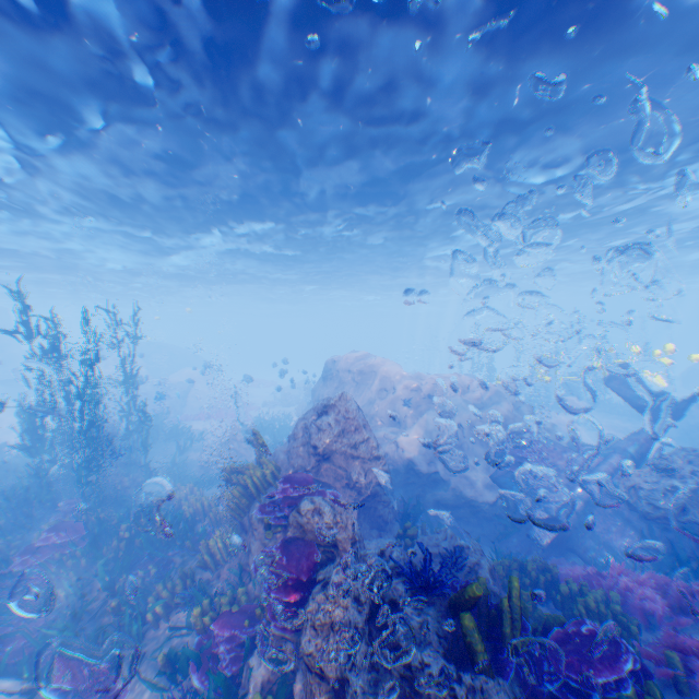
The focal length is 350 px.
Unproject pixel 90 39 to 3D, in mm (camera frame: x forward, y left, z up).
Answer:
(7332, 5442, 6496)

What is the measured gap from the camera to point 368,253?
26188mm

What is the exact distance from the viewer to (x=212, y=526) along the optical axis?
10555mm

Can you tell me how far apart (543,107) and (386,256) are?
682 inches

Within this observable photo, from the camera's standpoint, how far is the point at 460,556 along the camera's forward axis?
6168 millimetres

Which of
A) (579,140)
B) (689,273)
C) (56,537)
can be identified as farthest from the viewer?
(689,273)

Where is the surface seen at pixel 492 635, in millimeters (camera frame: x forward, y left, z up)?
(4488, -1830, -3668)

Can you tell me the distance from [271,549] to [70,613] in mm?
6154

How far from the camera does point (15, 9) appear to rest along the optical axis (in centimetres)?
663

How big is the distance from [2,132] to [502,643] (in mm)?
16872

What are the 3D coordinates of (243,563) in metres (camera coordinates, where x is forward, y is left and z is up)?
(7.78, 2.37, -4.75)

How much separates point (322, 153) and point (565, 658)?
44.4ft

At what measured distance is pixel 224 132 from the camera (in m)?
10.7

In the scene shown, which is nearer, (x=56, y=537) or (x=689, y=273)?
(x=56, y=537)

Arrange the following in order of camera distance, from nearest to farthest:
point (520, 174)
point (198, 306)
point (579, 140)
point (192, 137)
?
point (192, 137)
point (579, 140)
point (520, 174)
point (198, 306)

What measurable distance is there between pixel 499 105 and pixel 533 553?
43.1 feet

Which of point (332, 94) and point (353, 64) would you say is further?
point (332, 94)

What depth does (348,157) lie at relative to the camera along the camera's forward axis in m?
12.4

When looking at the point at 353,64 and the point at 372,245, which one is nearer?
the point at 353,64

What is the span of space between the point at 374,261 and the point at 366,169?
51.2 feet

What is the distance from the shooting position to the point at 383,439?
47.3 ft

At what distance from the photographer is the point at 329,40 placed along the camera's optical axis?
7523 millimetres

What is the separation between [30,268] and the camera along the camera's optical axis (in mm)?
27688
